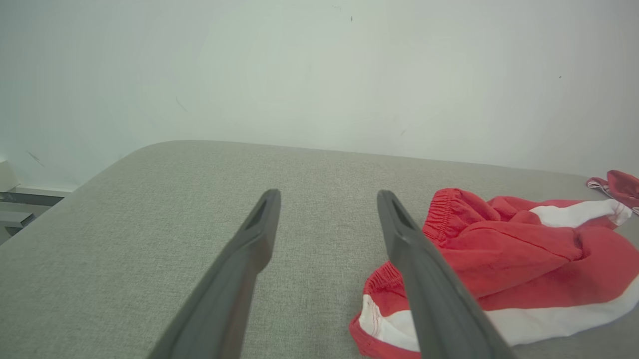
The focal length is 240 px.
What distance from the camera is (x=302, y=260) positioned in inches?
9.22

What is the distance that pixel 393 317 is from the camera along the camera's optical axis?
179 millimetres

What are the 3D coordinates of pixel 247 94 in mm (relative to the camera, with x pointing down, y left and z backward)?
(-241, 181, -599)

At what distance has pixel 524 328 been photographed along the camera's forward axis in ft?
0.648

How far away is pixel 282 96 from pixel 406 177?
0.383 m

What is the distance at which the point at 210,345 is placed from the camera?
0.053 m

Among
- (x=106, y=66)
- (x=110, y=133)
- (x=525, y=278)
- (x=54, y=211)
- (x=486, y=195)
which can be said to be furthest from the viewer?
(x=110, y=133)

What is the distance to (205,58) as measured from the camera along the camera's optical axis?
0.554 m

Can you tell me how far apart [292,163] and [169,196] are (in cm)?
18.5

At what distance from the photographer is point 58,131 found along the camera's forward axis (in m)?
0.615

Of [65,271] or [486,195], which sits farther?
[486,195]

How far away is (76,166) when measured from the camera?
0.670 m

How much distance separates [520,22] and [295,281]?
2.502ft

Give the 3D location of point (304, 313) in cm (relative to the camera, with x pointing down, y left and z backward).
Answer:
(10.2, 1.3, -19.5)

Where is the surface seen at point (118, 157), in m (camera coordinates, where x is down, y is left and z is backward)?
(-0.095, 0.575, -0.662)

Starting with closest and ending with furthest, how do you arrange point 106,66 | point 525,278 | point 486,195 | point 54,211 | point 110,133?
point 525,278
point 54,211
point 486,195
point 106,66
point 110,133

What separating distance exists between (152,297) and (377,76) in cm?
61.2

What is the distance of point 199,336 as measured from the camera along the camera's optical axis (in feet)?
0.175

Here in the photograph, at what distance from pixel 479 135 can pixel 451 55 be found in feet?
0.804

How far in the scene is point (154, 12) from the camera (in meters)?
0.503

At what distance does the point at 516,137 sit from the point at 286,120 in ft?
2.189

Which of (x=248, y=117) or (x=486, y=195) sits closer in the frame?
(x=486, y=195)

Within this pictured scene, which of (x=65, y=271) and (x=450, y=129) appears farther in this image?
(x=450, y=129)
